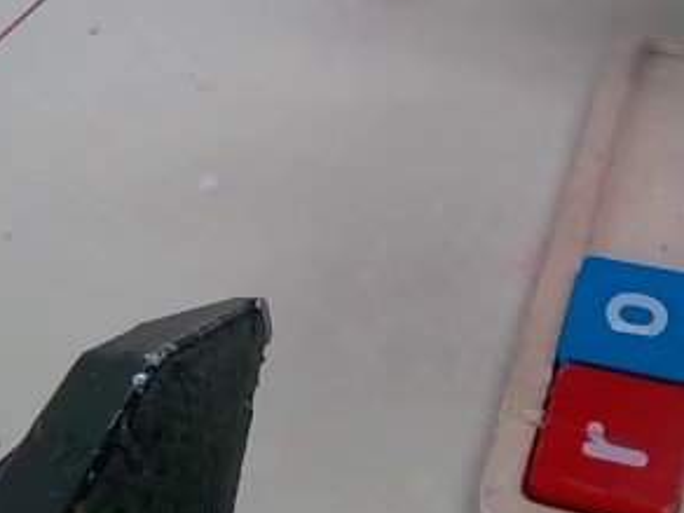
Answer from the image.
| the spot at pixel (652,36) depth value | 27 cm |
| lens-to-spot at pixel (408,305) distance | 22 cm |
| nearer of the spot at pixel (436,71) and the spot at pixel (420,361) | the spot at pixel (420,361) |
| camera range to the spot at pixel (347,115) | 26 cm |
